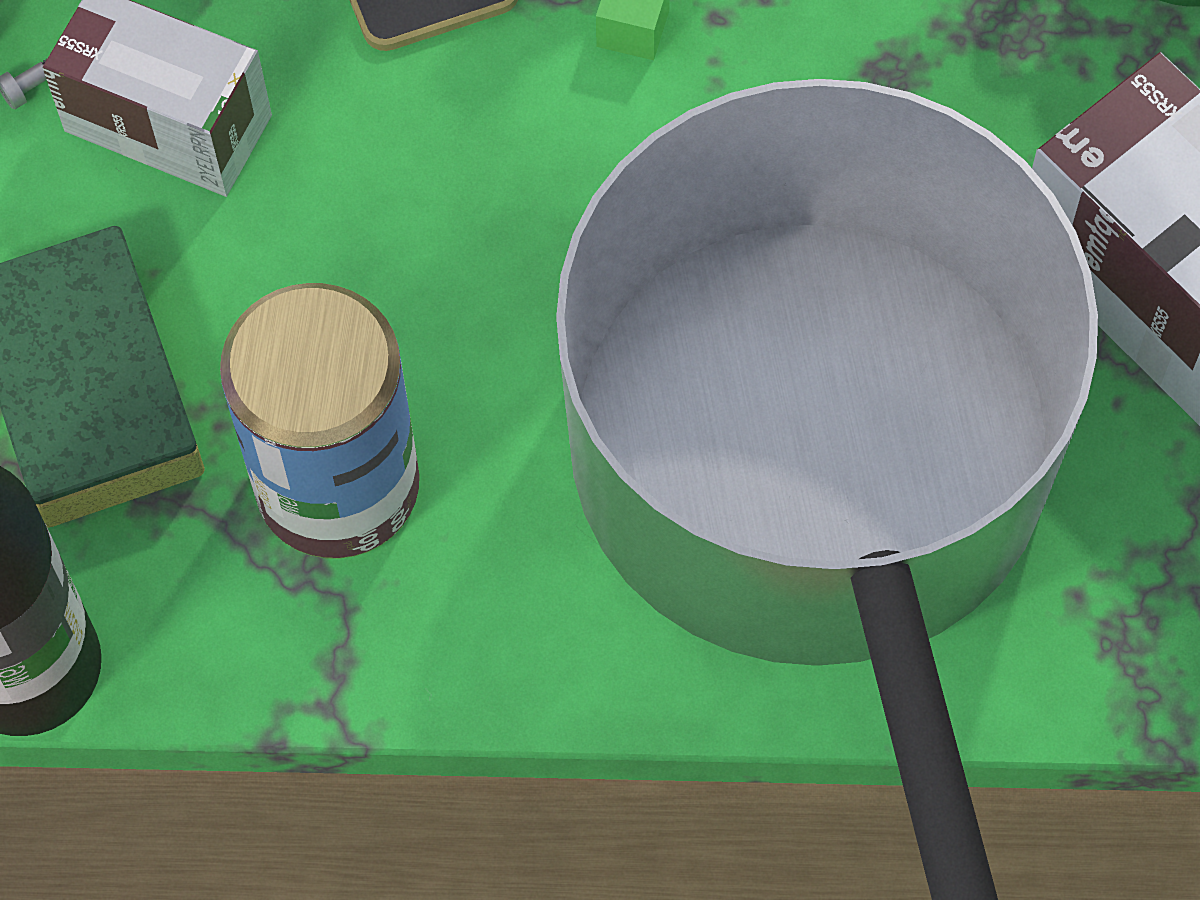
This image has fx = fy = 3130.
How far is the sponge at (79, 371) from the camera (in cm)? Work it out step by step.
Real size ≈ 10.9 cm
Edges: (38, 250), (123, 502)
Size in pixels = sqrt((123 - 38)^2 + (502 - 250)^2) = 266 px
Distance from the camera = focal length * real size / size in pixels = 3130 * 10.9 / 266 = 128.3 cm
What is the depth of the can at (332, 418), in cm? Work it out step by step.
Real size ≈ 6.4 cm
Edges: (237, 434), (408, 406)
Size in pixels = sqrt((408 - 237)^2 + (434 - 406)^2) = 173 px
Distance from the camera = focal length * real size / size in pixels = 3130 * 6.4 / 173 = 115.8 cm
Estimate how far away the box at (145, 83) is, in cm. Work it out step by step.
Real size ≈ 9.3 cm
Edges: (54, 47), (262, 131)
Size in pixels = sqrt((262 - 54)^2 + (131 - 47)^2) = 224 px
Distance from the camera = focal length * real size / size in pixels = 3130 * 9.3 / 224 = 130.0 cm
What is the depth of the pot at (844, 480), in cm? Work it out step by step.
Real size ≈ 18.0 cm
Edges: (568, 430), (1039, 516)
Size in pixels = sqrt((1039 - 568)^2 + (516 - 430)^2) = 479 px
Distance from the camera = focal length * real size / size in pixels = 3130 * 18.0 / 479 = 117.6 cm
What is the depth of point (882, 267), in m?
1.288
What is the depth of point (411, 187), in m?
1.309
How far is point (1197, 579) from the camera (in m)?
1.238
